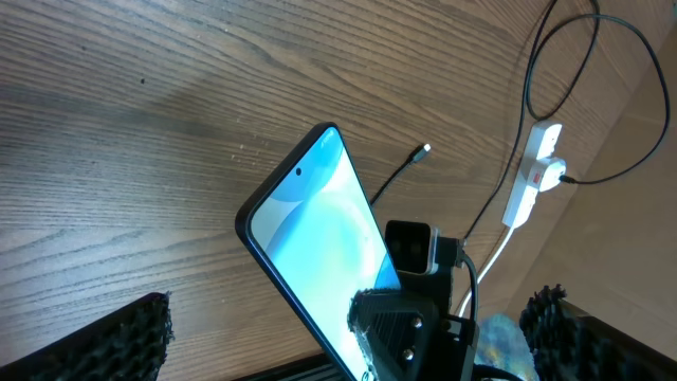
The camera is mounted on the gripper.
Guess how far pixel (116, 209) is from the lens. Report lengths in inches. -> 9.7 inches
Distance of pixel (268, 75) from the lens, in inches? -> 10.5 inches
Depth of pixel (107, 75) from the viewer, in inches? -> 8.2 inches
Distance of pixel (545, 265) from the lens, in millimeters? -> 897 millimeters
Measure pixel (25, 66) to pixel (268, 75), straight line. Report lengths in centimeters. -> 14.3 centimeters
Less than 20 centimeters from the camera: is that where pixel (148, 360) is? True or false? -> true
